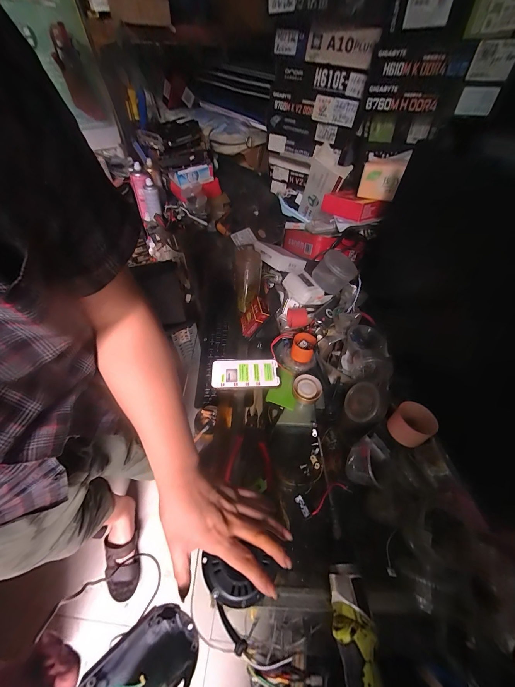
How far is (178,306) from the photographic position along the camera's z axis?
3.850ft

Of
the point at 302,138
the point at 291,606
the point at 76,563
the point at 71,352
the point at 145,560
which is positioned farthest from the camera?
the point at 145,560

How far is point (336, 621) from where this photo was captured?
0.348 meters

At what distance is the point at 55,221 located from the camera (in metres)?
0.202

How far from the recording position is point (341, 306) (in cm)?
64.4

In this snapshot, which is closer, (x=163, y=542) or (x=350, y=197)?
(x=350, y=197)

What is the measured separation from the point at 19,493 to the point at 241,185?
1074 millimetres

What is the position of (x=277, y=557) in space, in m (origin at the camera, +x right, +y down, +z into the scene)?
(0.025, 0.266, 0.324)

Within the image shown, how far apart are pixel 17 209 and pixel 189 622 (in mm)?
430

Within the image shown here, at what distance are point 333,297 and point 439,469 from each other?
429mm

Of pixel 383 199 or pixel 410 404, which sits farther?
pixel 383 199

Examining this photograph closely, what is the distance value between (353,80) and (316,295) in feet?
1.650

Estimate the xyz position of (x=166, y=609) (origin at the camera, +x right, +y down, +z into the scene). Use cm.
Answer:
(-10.5, 30.9, 30.3)

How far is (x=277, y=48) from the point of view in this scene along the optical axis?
0.656 m

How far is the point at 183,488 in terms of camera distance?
0.334 meters

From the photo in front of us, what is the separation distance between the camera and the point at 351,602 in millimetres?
355

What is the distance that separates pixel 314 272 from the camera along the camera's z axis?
650mm

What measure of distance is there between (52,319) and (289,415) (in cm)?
49.3

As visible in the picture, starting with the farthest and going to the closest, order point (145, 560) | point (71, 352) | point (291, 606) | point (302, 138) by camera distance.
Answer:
point (145, 560)
point (302, 138)
point (291, 606)
point (71, 352)

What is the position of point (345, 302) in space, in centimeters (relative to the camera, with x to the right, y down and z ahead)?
(21.5, -10.0, 63.9)

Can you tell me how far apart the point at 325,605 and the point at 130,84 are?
4.937 ft

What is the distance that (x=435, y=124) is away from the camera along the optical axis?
0.590 m
